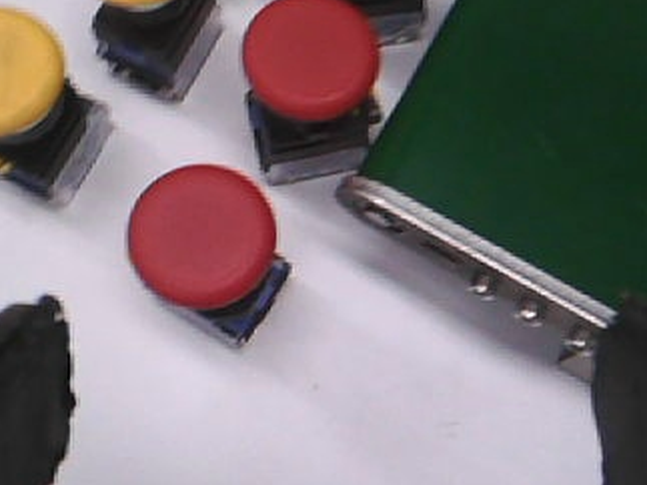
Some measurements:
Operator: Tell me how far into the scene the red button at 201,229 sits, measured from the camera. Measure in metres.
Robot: Looks like 0.249 m.
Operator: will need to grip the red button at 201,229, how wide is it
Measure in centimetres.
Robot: It's about 3.7 cm across.
